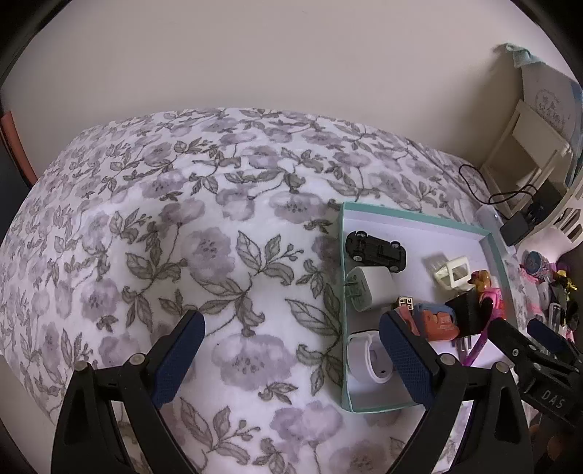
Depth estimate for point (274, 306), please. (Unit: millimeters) 224 mm.
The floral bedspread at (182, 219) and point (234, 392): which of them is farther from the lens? The floral bedspread at (182, 219).
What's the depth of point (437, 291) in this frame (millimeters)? 243 mm.
